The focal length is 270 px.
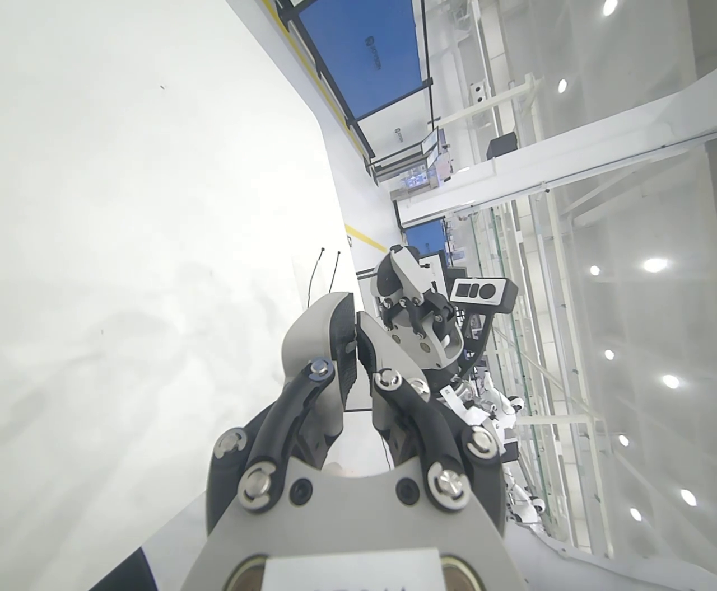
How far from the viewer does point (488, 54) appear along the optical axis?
419.6 centimetres

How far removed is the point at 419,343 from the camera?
9.32 inches

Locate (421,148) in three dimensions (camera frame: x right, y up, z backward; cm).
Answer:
(89.9, 220.3, -337.2)

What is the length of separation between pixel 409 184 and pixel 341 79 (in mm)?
2455

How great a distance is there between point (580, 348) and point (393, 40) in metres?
5.177

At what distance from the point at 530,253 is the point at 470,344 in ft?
18.176

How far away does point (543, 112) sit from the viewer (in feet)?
13.275

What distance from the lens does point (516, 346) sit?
191.53 inches

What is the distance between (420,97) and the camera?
265.0 cm

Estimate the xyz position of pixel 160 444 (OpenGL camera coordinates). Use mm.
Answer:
(-139, -95, -178)

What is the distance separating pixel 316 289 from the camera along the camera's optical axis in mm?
437

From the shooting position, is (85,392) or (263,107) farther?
(263,107)

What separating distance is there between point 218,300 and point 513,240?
224.02 inches

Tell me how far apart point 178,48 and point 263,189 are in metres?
0.151

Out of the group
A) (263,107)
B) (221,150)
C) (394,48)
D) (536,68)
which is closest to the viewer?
(221,150)

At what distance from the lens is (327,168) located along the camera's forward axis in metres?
0.586

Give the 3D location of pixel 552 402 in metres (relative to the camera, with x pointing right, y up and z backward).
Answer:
(3.708, -1.692, -4.692)

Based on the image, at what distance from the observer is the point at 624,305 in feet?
11.312

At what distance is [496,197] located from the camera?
3.882 metres

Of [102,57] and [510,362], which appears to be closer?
[102,57]

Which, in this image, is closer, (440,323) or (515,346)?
(440,323)

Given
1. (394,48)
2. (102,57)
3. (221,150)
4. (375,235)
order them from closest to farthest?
(102,57) < (221,150) < (394,48) < (375,235)

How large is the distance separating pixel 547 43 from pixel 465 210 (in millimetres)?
2583
